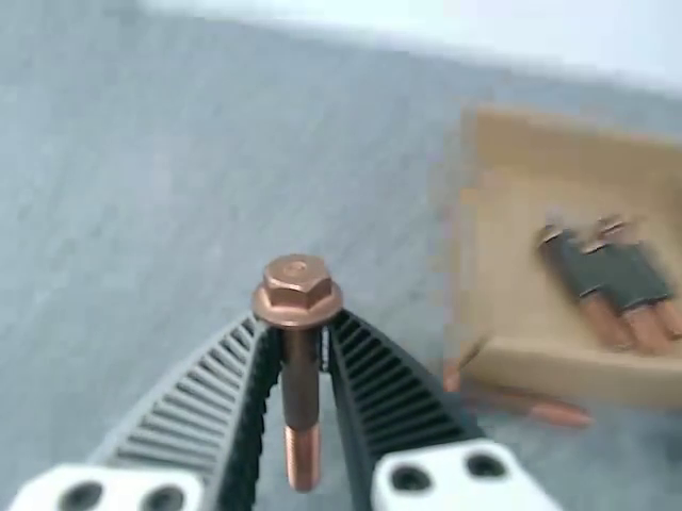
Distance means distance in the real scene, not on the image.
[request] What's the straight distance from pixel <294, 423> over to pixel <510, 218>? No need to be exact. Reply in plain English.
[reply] roughly 8 inches
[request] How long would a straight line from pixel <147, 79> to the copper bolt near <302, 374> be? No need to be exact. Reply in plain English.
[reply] Looks like 12 inches.
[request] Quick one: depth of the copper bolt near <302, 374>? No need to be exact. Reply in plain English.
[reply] About 5 inches.
